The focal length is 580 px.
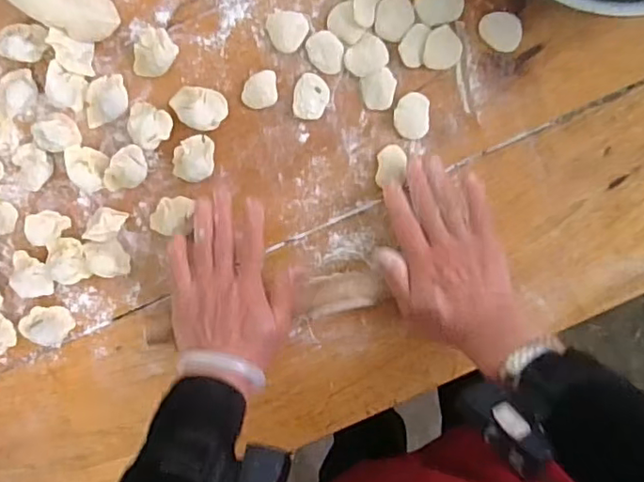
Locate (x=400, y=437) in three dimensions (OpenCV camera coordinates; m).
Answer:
(0.136, 0.344, 1.029)

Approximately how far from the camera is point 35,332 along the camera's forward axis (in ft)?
1.726

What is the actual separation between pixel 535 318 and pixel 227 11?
0.394 m

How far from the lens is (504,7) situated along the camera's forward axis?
0.507m

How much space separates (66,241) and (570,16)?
496mm

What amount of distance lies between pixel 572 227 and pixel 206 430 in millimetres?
364

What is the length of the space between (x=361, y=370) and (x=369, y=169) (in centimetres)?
18.8

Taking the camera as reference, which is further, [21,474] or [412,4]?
[21,474]

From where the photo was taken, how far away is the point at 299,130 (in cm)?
52.2

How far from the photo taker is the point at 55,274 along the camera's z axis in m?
0.524

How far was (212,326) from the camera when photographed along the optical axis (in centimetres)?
48.5

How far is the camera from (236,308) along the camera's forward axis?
0.486 m

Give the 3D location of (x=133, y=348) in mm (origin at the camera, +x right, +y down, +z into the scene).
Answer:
(-178, 101, 544)

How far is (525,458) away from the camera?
1.304ft

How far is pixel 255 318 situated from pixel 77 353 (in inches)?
7.41

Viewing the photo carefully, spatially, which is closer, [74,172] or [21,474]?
[74,172]

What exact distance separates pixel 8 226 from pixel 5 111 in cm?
10.6

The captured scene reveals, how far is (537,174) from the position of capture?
0.527 metres

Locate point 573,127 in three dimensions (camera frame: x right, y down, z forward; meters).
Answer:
(0.226, -0.103, 0.524)

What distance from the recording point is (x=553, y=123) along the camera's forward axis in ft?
1.716
